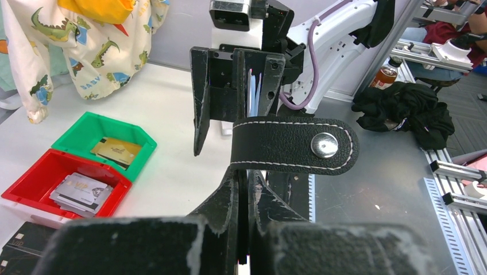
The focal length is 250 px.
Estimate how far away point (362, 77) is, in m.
0.874
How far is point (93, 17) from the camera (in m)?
0.541
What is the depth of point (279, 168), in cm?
9.3
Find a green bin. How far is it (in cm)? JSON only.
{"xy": [93, 127], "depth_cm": 61.1}
